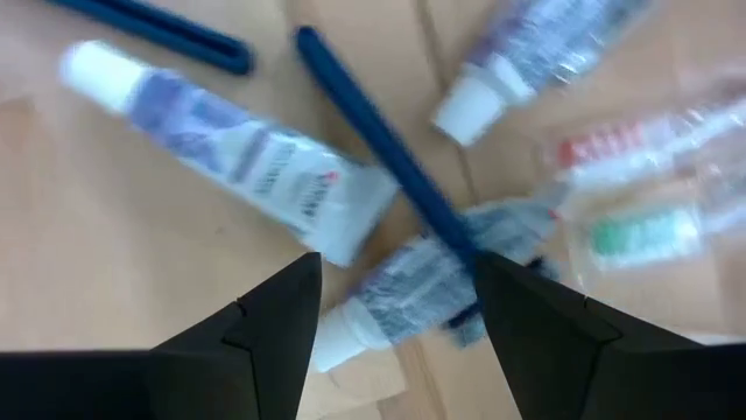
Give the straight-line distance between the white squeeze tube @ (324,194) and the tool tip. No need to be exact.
4 centimeters
